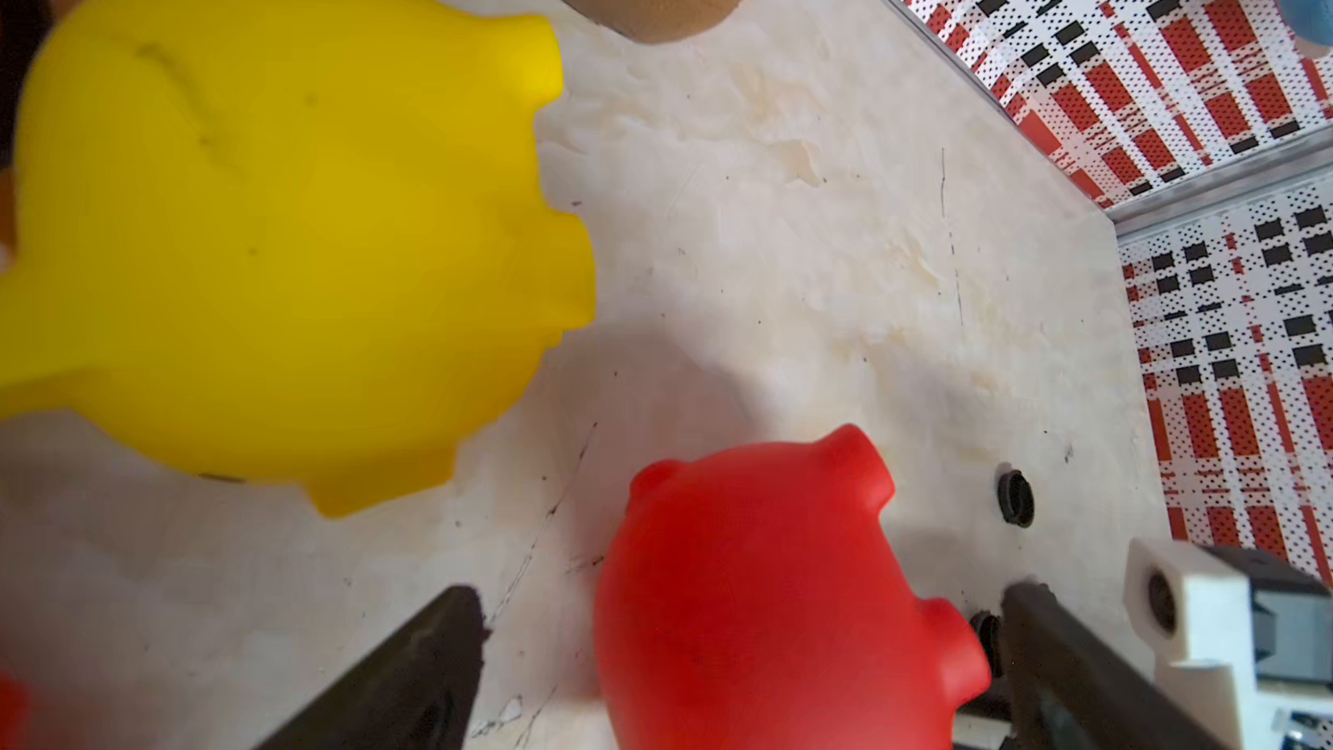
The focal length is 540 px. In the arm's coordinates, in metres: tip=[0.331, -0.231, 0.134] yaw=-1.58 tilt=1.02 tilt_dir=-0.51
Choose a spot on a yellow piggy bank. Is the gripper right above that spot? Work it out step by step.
Yellow piggy bank: at (297, 280)
Where the gripper would land: (516, 578)
Error right in the image ≈ -0.072 m
Error up in the image ≈ 0.051 m
Image right, in the arm's axes = (cos(yaw), sin(yaw)) = (cos(-1.58), sin(-1.58)) = (-0.009, -1.000)
Image up, in the arm's axes = (-sin(yaw), cos(yaw)) = (1.000, -0.009)
Move = error right × image right + error up × image up = -0.072 × (-0.009, -1.000) + 0.051 × (1.000, -0.009) = (0.052, 0.072) m
Goal = tip + move = (0.331, -0.231) + (0.052, 0.072) = (0.383, -0.159) m
Distance to move = √(0.052² + 0.072²) = 0.089 m
Lined up (within 0.02 m)? 0.089 ≥ 0.02, so no
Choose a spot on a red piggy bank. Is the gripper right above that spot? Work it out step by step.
Red piggy bank: at (786, 677)
Where the gripper would land: (516, 578)
Error right in the image ≈ 0.033 m
Error up in the image ≈ -0.016 m
Image right, in the arm's axes = (cos(yaw), sin(yaw)) = (cos(-1.58), sin(-1.58)) = (-0.009, -1.000)
Image up, in the arm's axes = (-sin(yaw), cos(yaw)) = (1.000, -0.009)
Move = error right × image right + error up × image up = 0.033 × (-0.009, -1.000) + (-0.016) × (1.000, -0.009) = (-0.016, -0.033) m
Goal = tip + move = (0.331, -0.231) + (-0.016, -0.033) = (0.315, -0.264) m
Distance to move = √((-0.016)² + (-0.033)²) = 0.037 m
Lined up (within 0.02 m)? 0.037 ≥ 0.02, so no
